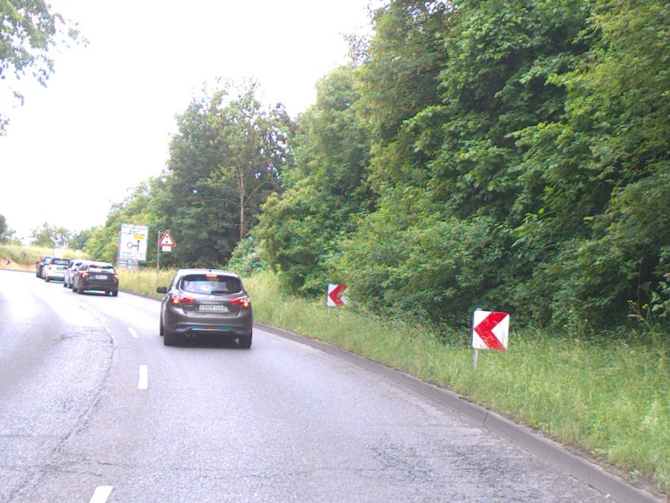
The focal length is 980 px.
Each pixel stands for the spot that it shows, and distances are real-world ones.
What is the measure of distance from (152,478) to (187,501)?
0.79 meters

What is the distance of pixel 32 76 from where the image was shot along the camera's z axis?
20042 mm

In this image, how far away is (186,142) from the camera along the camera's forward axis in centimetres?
6989

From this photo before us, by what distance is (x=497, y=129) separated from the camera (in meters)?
18.4

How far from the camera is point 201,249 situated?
74.3 meters

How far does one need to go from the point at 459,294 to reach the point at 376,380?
13.7 feet

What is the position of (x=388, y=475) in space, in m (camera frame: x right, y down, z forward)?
(0.43, 1.70, 7.77)

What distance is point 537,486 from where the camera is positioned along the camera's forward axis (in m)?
7.33

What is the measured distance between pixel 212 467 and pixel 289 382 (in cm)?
629

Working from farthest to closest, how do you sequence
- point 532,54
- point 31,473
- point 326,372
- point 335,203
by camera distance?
point 335,203, point 532,54, point 326,372, point 31,473

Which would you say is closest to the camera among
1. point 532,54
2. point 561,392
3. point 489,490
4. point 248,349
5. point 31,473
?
point 489,490

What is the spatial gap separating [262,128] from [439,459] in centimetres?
5813

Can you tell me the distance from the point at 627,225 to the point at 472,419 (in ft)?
11.6

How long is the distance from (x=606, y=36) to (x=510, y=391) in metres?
4.11

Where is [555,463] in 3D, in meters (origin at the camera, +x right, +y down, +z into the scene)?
(1.88, 1.72, 8.30)

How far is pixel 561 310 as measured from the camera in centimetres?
1512

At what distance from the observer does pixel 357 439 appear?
945 centimetres

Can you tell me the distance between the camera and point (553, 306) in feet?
50.7

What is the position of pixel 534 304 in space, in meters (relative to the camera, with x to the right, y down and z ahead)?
(3.55, 0.90, 17.39)

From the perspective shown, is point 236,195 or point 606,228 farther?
point 236,195

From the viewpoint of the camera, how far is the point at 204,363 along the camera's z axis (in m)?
16.9

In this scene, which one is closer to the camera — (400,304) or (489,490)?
(489,490)
